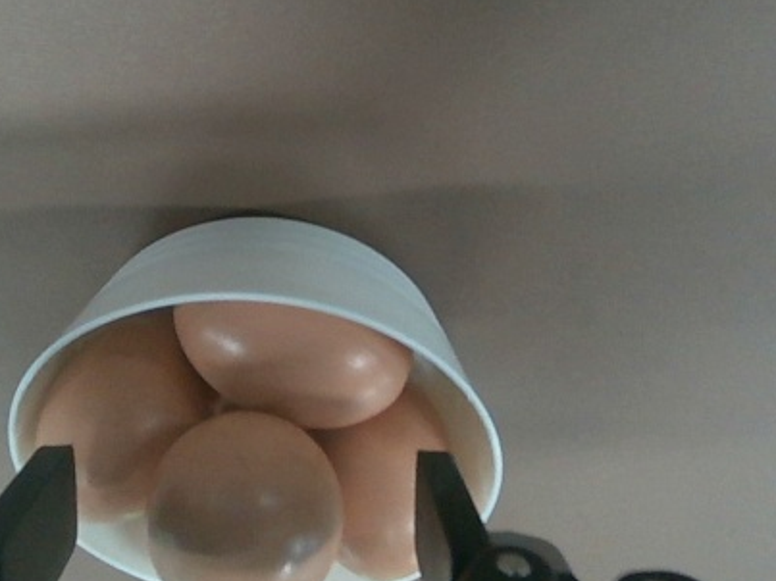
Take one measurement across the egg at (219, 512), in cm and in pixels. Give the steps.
Actual size ≈ 3.9 cm
Edges: (153, 494), (337, 544)
Size in the image = sqrt((337 - 153)^2 + (544 - 494)^2) = 191 px
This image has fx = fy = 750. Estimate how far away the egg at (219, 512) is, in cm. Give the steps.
Distance = focal length * actual size / size in the image = 750 * 3.9 / 191 = 15.3 cm
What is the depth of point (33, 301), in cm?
21.6
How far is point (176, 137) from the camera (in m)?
0.183
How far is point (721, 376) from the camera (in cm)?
22.0
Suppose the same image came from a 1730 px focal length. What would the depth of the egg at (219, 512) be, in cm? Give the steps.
Distance = focal length * actual size / size in the image = 1730 * 3.9 / 191 = 35.3 cm
